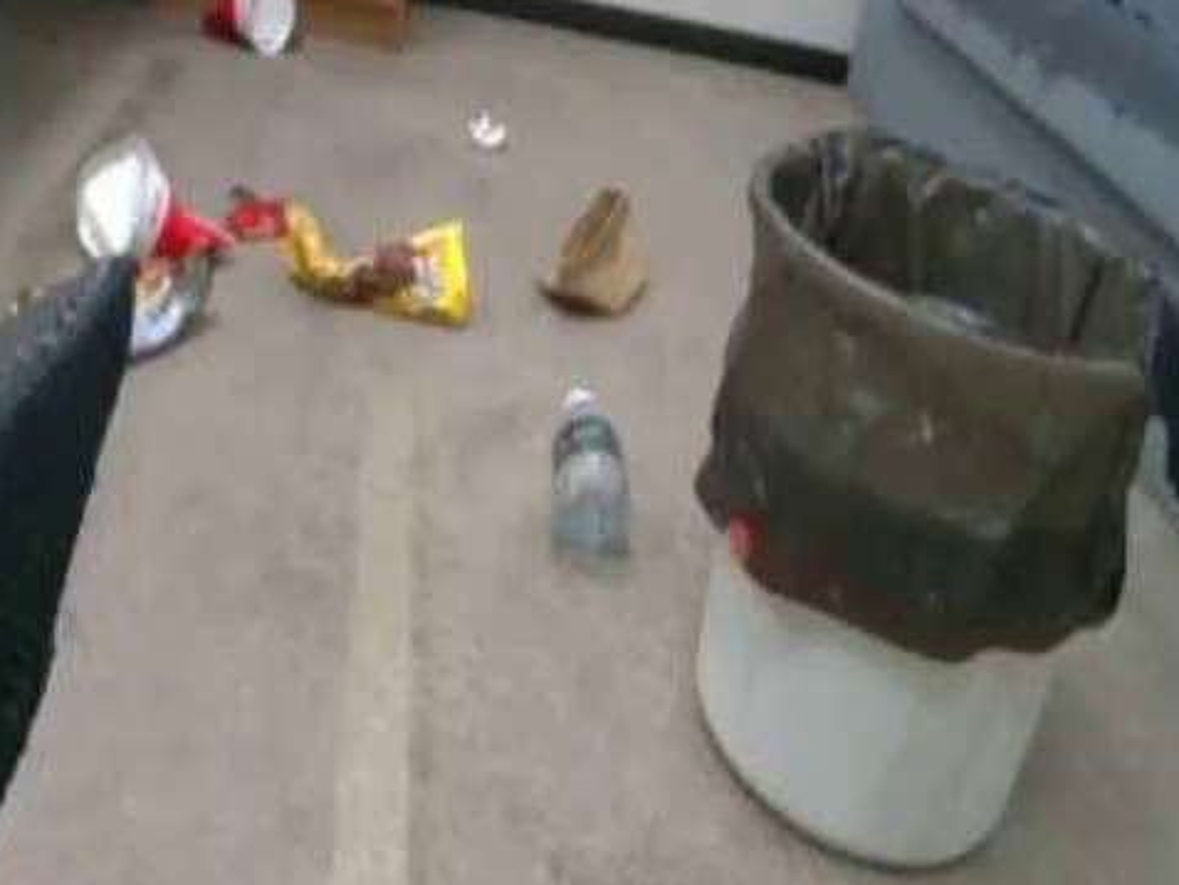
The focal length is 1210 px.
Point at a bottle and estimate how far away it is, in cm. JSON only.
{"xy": [587, 453], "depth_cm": 86.4}
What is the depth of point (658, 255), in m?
1.33
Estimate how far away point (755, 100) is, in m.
1.93
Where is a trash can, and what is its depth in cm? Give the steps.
Pixel: (933, 404)
Edge pixels: (702, 465), (1125, 543)
Size in pixels = √((1125 - 702)² + (543 - 465)²) = 430 px
Real size ≈ 21.7 cm
Distance = focal length × real size / size in pixels = 1210 × 21.7 / 430 = 61.1 cm
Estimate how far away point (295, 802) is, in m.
0.63
